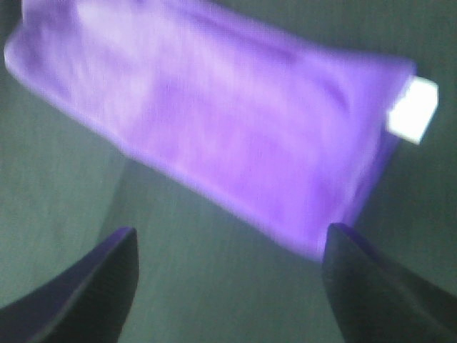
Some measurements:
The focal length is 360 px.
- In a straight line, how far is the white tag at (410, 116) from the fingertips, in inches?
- 5.7in
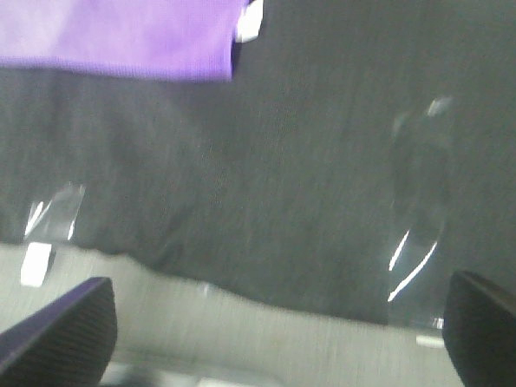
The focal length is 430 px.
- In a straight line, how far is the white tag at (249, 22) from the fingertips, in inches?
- 13.5in
